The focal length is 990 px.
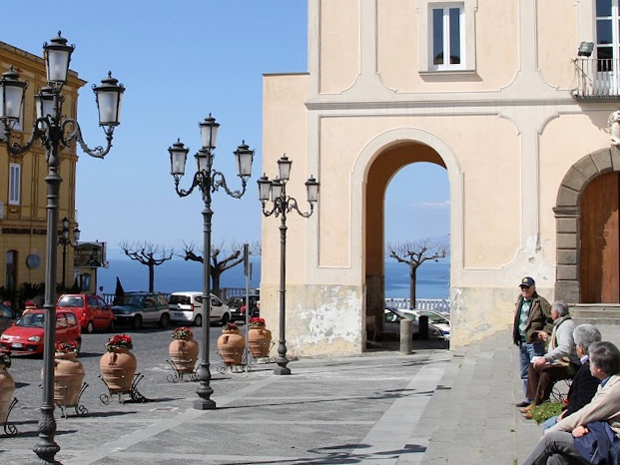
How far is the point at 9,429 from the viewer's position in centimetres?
1147

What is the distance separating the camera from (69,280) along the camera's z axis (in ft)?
146

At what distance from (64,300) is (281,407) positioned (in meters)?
19.6

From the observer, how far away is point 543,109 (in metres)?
22.1

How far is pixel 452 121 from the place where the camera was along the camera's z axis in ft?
73.2

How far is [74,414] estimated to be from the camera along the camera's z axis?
1288 cm

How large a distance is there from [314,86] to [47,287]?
14.2m

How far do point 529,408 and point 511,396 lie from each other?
223 centimetres

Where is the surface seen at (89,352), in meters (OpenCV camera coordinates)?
(-5.56, 3.03, 24.55)

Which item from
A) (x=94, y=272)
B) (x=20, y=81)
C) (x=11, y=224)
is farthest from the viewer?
(x=94, y=272)

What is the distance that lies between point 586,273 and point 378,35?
7071 mm

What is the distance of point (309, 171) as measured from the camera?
74.1 ft

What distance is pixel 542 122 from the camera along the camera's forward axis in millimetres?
22079

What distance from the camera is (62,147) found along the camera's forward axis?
9.72 m

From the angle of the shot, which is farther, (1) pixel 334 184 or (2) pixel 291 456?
(1) pixel 334 184

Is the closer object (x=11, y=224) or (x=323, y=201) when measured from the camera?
(x=323, y=201)

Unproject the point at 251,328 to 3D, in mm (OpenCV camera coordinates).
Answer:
(-1306, 2115, 21648)

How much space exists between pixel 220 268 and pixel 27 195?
13410 mm

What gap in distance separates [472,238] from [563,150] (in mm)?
2757

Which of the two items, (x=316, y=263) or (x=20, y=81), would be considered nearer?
(x=20, y=81)

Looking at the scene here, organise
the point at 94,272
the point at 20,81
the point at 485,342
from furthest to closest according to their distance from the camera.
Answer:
the point at 94,272
the point at 485,342
the point at 20,81

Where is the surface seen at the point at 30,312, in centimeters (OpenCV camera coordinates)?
(-686, 197, 2386)

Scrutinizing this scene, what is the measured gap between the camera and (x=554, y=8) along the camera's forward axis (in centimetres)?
2229
